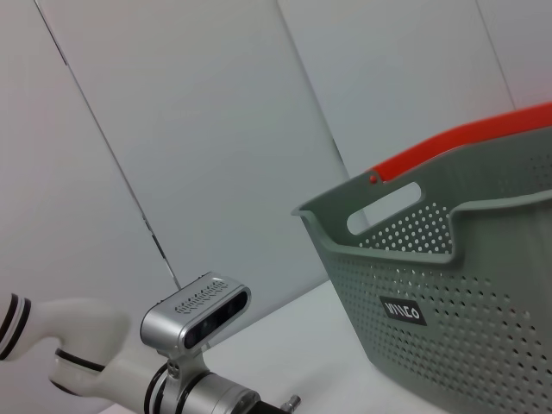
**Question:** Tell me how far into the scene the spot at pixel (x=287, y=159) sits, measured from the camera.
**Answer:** 933 mm

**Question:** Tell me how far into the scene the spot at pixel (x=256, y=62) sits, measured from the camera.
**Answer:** 908 mm

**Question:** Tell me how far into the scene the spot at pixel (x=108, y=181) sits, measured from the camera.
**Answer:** 841 mm

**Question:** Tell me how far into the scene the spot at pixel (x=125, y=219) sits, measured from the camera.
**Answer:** 851 mm

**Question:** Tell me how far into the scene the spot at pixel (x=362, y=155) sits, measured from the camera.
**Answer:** 909 mm

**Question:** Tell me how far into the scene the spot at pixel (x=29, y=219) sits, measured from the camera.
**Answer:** 808 mm

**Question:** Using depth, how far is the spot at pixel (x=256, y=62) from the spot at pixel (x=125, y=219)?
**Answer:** 348 mm

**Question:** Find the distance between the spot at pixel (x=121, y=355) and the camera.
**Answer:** 479 mm

